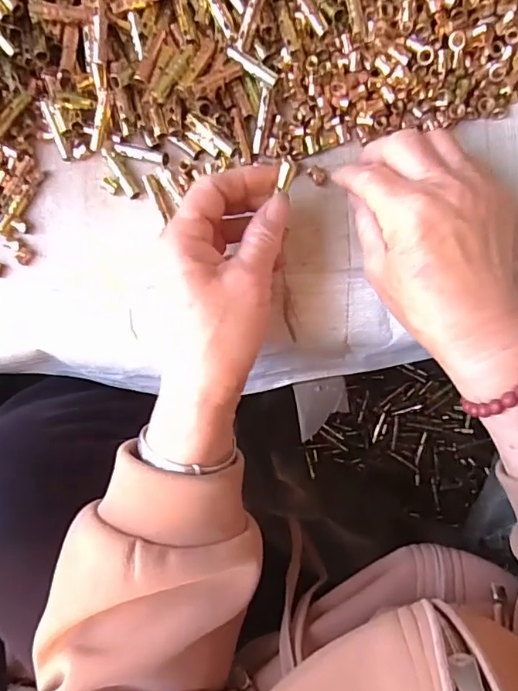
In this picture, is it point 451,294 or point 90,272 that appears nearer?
point 451,294

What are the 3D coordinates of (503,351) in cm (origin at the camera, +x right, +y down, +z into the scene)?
(12.4, 0.3, 26.3)

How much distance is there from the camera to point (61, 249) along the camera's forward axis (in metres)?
0.364

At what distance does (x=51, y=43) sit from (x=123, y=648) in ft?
1.209

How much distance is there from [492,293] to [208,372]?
150 millimetres

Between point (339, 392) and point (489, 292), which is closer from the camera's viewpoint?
point (489, 292)

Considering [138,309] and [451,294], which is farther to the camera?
[138,309]

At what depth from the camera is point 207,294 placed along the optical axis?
26.2 centimetres

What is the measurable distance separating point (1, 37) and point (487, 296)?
0.339 m

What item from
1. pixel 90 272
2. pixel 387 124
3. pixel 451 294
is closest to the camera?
pixel 451 294

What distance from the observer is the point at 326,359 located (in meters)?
0.359

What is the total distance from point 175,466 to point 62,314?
15.0 centimetres

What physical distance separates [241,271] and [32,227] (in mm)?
185

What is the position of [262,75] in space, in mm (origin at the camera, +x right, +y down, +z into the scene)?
(2, -170, 329)

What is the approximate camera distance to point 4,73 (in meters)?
0.348

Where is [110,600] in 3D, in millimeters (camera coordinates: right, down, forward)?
(-73, 126, 259)

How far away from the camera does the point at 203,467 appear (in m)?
0.272

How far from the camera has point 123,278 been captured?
35.1cm

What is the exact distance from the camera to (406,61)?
30.6cm

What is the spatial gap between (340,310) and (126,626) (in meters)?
0.218

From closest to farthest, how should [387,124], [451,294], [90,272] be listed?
1. [451,294]
2. [387,124]
3. [90,272]

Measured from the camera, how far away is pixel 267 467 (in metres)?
0.605

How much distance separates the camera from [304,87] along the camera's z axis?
1.080 feet
